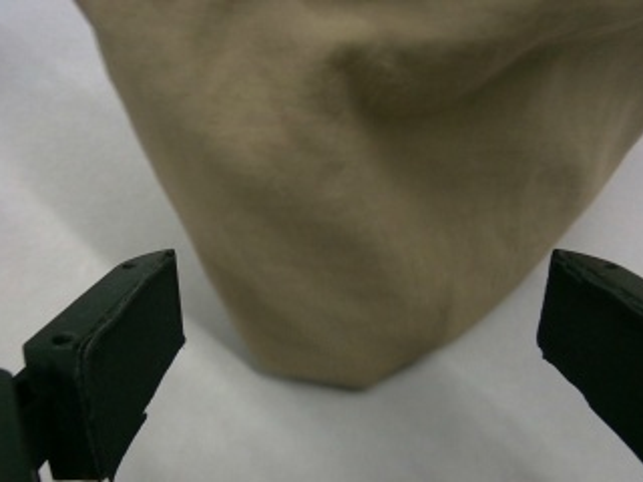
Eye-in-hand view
In this image, the spot at (x=306, y=416) is behind the spot at (x=75, y=450) by roughly 2.4 inches.
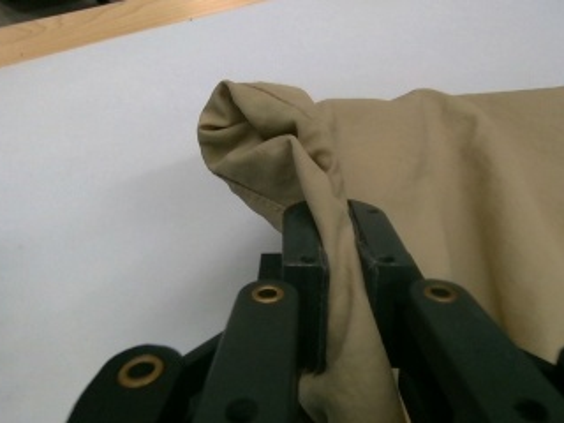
In this image, the spot at (x=32, y=83) is behind the spot at (x=215, y=235) by roughly 2.5 inches.
